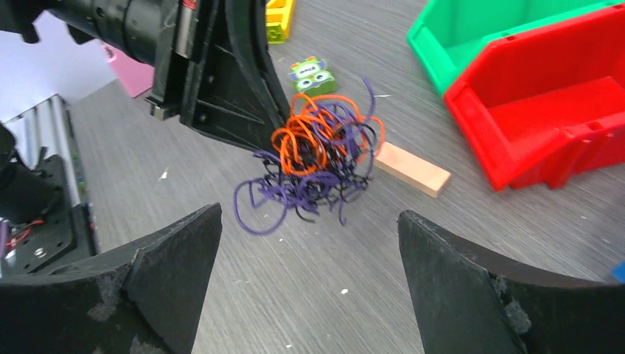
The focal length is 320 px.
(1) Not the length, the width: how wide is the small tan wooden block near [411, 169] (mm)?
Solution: Around 28 millimeters across.
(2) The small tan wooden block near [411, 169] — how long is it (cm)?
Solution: That's around 6.9 centimeters.
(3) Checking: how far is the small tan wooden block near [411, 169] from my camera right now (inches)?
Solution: I'd estimate 12.0 inches.
